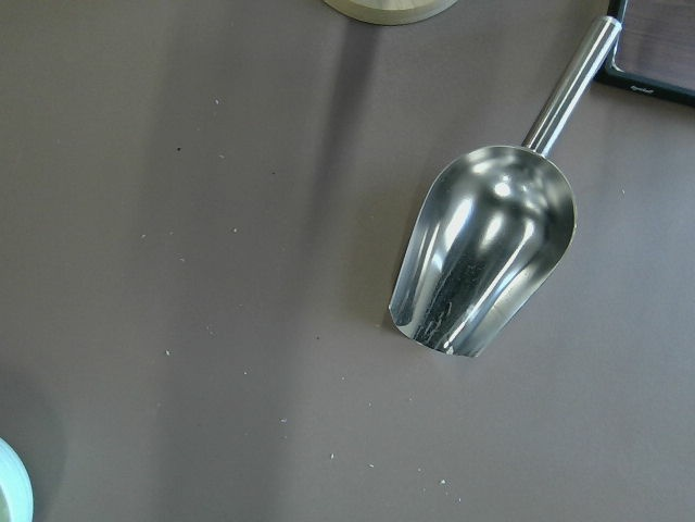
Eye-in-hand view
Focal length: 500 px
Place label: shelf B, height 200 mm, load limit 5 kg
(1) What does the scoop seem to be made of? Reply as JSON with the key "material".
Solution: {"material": "metal"}
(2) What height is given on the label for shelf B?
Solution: 200 mm
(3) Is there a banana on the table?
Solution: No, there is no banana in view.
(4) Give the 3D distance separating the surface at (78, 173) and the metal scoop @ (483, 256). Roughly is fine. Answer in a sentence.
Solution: The segment joining the surface at (78, 173) and the metal scoop @ (483, 256) has a length of 11 in.
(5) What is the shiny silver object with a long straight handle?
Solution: It is a scoop.
